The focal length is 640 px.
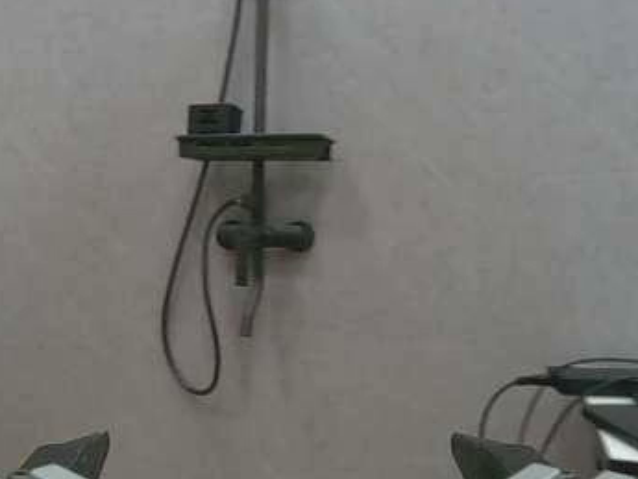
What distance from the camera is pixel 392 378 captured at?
3.723 feet

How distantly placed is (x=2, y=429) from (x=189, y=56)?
87.5 centimetres

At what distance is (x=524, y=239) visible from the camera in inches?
42.79

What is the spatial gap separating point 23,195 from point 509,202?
93.4cm

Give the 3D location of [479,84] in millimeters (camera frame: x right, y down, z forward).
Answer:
(260, -254, 1093)

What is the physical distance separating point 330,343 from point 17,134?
76.0cm

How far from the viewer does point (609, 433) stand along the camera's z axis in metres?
0.774

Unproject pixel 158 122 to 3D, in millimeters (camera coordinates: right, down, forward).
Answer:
(-307, -221, 1199)

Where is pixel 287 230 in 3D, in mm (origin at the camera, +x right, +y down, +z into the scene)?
(-58, -15, 1135)

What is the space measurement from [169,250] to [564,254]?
69.5cm

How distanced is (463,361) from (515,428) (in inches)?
5.44

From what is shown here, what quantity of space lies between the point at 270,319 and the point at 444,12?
1.982ft

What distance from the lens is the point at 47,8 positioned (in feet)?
4.049

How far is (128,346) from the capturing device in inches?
48.26

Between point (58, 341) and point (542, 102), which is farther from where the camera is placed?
point (58, 341)

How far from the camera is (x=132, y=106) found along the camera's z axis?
120.8 cm

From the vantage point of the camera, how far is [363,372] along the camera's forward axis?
114.4cm

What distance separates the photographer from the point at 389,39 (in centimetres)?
111.7

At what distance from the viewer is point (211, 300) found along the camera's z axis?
118.8cm
